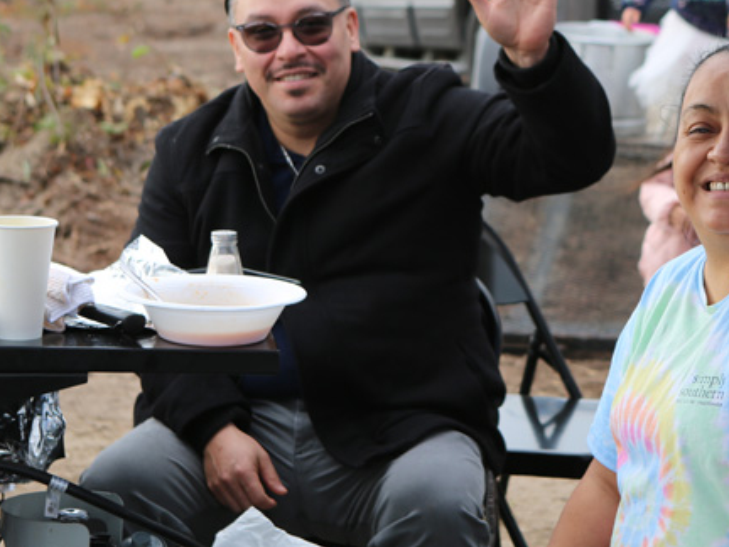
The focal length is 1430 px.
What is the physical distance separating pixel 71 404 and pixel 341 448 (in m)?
2.94

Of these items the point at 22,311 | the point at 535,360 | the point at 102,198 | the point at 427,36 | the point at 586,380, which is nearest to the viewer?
the point at 22,311

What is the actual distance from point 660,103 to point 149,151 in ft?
10.2

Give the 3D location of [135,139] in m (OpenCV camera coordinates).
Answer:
(-1.23, -0.72, 7.93)

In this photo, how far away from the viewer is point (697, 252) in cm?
215

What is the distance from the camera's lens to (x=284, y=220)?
2.89m

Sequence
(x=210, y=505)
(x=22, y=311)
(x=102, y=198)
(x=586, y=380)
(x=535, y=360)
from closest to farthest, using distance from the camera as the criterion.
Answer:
(x=22, y=311), (x=210, y=505), (x=535, y=360), (x=586, y=380), (x=102, y=198)

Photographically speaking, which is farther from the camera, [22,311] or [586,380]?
[586,380]

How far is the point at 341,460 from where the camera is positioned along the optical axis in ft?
8.95

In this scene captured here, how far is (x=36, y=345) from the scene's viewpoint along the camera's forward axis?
204 cm

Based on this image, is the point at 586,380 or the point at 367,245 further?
the point at 586,380

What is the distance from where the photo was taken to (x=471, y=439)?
9.05ft

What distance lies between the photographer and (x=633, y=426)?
198cm

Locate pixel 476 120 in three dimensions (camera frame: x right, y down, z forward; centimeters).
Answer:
(23, -31, 291)

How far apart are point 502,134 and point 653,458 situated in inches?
42.2

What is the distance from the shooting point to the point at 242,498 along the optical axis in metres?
2.70

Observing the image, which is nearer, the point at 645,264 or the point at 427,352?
the point at 427,352

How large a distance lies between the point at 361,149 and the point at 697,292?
104 centimetres

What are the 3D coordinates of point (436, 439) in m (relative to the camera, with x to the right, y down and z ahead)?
(0.14, 0.32, 2.71)

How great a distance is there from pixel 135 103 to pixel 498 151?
217 inches

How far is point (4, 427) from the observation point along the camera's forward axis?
2327 mm

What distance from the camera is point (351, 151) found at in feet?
9.49

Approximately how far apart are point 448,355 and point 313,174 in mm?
449
